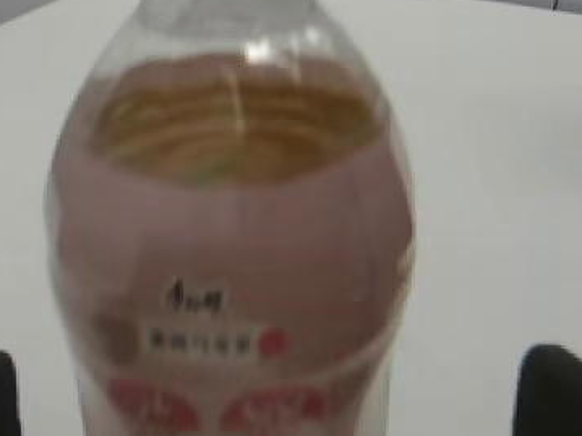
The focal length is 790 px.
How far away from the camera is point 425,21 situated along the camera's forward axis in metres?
0.532

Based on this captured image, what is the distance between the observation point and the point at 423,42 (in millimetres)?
498

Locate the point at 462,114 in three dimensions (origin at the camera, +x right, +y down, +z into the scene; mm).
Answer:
(91, -55, 424)

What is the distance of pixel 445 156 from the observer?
15.09 inches

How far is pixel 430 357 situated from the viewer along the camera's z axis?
27.1cm

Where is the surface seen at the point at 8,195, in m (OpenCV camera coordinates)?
(-0.116, -0.009, 0.322)

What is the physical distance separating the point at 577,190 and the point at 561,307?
9.3cm

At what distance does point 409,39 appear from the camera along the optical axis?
19.66 inches

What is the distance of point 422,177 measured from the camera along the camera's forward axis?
364 mm

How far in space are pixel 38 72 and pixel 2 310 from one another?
191 mm

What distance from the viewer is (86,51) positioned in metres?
0.448

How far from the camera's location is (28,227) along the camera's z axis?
0.309 m

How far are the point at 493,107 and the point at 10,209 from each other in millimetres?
259

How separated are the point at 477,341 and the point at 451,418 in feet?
0.124

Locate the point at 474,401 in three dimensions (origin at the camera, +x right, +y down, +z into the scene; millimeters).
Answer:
(57, 57, 258)

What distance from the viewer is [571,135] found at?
421mm
